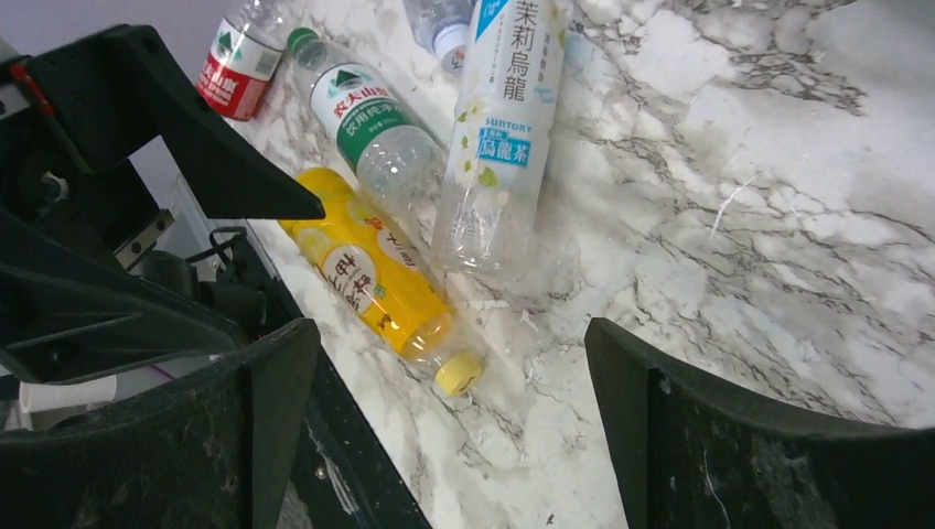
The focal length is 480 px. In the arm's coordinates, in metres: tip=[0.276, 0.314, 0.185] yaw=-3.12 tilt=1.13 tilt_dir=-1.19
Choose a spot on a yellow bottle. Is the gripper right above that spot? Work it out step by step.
Yellow bottle: at (362, 259)
Where the gripper would land: (629, 327)
Offset right in the image: about -0.171 m
Offset up in the image: about 0.051 m
Image right, in the arm's axes = (cos(yaw), sin(yaw)) = (cos(-3.12), sin(-3.12)) = (-1.000, -0.022)
Image up, in the arm's axes = (-sin(yaw), cos(yaw)) = (0.022, -1.000)
Move = offset right * image right + offset up * image up = -0.171 * (-1.000, -0.022) + 0.051 * (0.022, -1.000) = (0.172, -0.047) m
Target = tip + move = (0.276, 0.314) + (0.172, -0.047) = (0.448, 0.267) m
Distance to move = sqrt(0.172^2 + (-0.047)^2) = 0.178 m
Lined up (within 0.02 m)? 0.178 >= 0.02, so no
